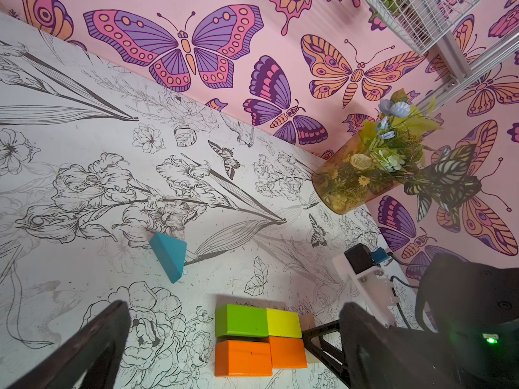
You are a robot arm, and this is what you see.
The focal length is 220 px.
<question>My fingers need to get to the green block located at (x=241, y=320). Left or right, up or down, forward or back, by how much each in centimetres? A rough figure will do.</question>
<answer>right by 1 cm, then down by 16 cm, then forward by 11 cm</answer>
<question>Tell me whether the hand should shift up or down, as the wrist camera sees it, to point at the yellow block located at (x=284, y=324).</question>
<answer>down</answer>
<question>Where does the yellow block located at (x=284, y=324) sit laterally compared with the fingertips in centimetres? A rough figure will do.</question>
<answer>right by 6 cm</answer>
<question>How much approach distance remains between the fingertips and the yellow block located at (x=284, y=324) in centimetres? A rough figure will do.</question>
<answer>12 cm</answer>
